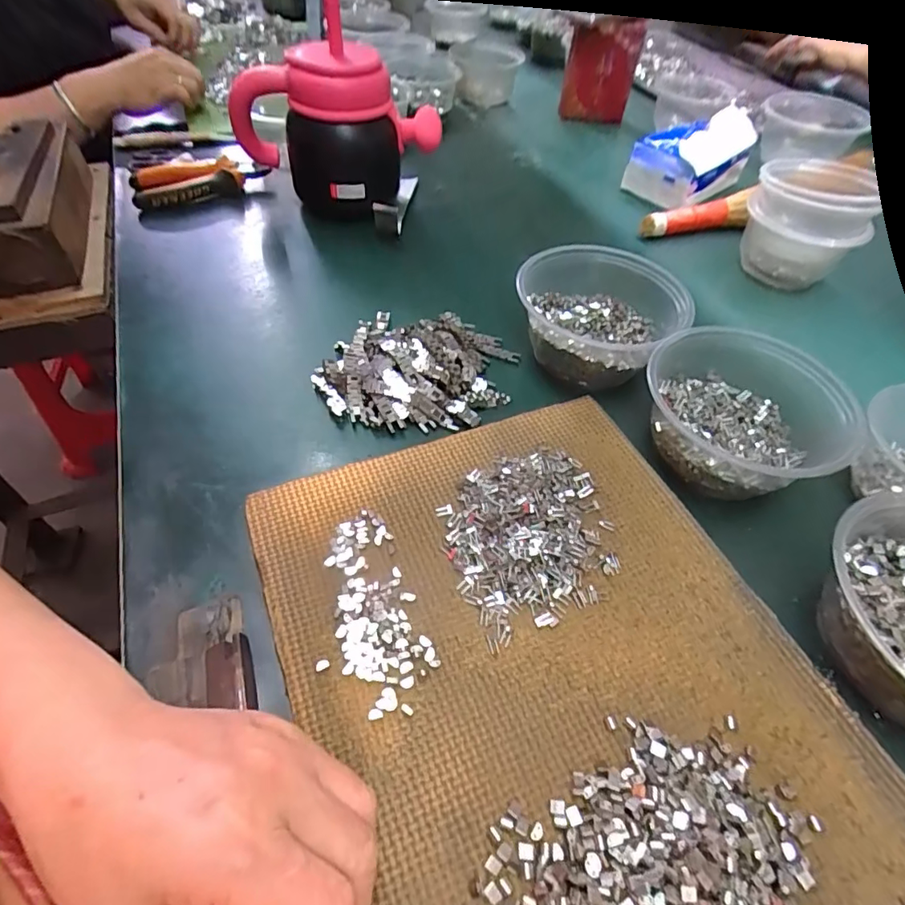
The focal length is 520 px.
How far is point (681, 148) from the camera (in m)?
0.619
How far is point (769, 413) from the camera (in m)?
0.340
